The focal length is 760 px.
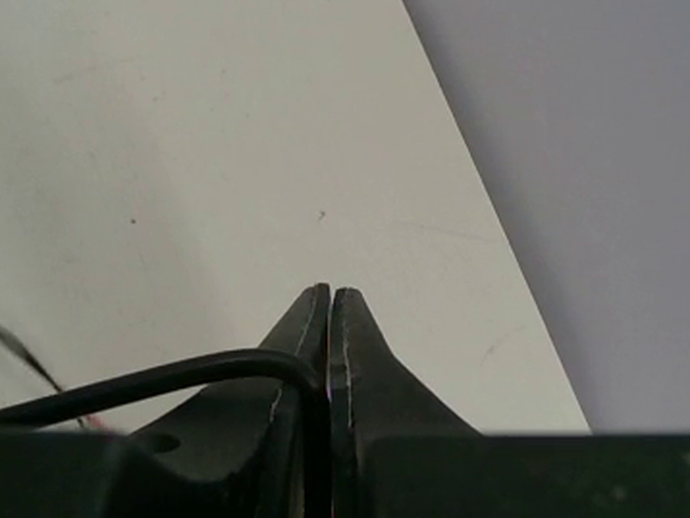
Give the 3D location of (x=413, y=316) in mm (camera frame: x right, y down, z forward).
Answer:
(51, 43, 564)

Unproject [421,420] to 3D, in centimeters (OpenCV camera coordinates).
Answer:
(0.8, 1.8, 8.3)

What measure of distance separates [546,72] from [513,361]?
0.229m

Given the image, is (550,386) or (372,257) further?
(550,386)

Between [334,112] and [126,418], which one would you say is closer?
[126,418]

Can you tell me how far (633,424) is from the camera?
1.974ft

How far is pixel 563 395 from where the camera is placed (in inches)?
24.36

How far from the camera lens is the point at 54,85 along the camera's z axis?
47.4 cm

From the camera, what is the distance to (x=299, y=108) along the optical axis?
56.6 centimetres

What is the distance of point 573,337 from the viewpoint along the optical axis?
2.055ft

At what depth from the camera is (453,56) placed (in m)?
0.650

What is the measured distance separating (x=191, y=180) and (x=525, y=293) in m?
0.294

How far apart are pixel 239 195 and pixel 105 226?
95 millimetres

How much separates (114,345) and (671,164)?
390mm

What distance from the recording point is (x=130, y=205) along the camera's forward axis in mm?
477

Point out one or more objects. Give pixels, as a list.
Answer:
- cable (132, 382)

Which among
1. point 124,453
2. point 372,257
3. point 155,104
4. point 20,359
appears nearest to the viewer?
point 124,453

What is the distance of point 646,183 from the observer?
54.0cm
